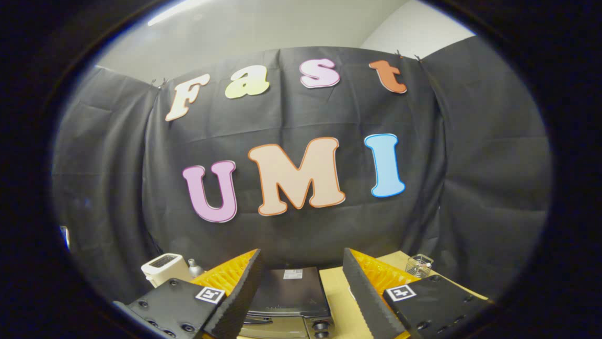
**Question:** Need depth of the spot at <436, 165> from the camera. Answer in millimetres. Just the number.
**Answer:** 720

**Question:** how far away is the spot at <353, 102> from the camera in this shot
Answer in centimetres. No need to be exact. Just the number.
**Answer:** 75

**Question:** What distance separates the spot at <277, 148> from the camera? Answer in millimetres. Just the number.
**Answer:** 704

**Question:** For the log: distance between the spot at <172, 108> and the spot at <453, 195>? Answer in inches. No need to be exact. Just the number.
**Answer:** 67

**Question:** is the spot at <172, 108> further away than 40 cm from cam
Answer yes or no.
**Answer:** yes

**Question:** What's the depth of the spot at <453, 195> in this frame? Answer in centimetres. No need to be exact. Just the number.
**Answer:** 65

